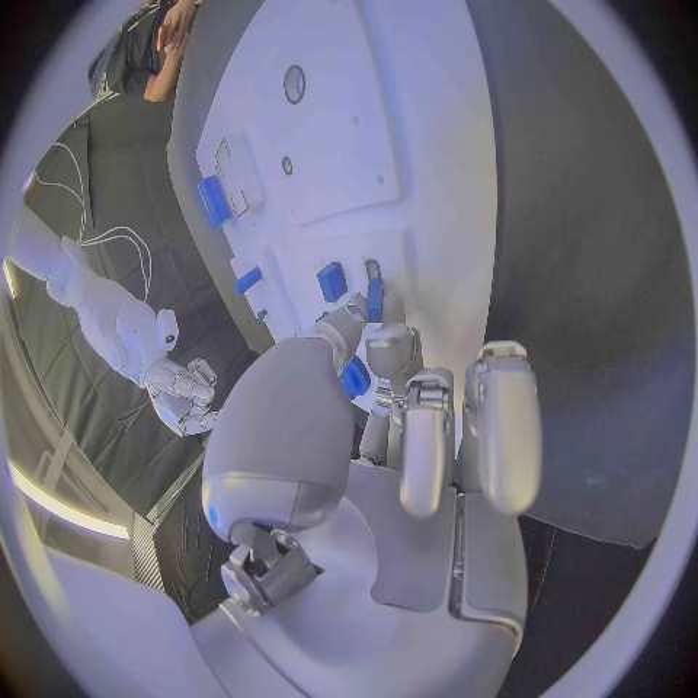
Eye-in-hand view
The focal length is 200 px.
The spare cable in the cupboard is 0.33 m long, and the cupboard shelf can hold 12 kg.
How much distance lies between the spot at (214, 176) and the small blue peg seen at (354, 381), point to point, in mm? ~297 mm
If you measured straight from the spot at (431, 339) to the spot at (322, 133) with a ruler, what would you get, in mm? ~137 mm
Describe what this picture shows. A wide, round camera view shows a grey robot hand reaching over a white surface with several blue pieces on it, with a white robot arm to the left and part of a person at the top.
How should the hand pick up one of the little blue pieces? Pinch it gently by its sides.
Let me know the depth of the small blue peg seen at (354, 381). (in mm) ~229 mm
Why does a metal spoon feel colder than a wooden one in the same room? Metal conducts heat away from your hand faster than wood does.
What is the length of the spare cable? 0.33 m
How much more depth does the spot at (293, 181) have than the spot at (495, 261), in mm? ~43 mm
